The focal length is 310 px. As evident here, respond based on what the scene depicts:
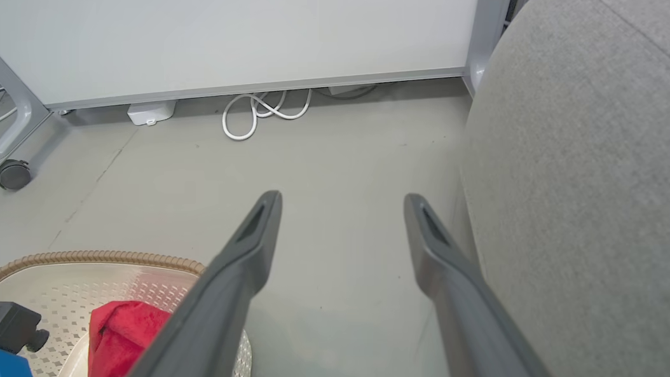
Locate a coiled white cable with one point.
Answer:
(259, 112)

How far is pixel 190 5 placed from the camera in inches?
20.50

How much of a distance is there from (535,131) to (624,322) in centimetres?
12.3

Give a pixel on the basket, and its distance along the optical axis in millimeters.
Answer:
(99,257), 311 millimeters

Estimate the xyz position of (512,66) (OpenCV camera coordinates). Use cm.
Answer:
(14.1, -9.8, 23.9)

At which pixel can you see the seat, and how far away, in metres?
(608, 182), 0.138 metres

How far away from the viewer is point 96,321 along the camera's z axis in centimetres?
30.1

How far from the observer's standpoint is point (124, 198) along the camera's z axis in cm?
58.2

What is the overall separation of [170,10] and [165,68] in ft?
0.405

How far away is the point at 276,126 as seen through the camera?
2.182ft

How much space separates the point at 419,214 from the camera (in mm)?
95

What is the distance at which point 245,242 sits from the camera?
84mm

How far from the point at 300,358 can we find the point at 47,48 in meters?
0.737

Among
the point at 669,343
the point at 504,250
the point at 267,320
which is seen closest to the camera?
the point at 669,343

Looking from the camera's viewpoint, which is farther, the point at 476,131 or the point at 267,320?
the point at 267,320

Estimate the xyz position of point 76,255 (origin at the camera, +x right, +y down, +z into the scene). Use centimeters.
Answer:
(-26.3, 6.8, 31.5)

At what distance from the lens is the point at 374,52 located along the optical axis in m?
0.574

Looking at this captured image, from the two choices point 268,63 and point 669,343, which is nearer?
point 669,343

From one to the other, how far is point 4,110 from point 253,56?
853 mm

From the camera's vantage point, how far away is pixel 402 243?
0.456 meters
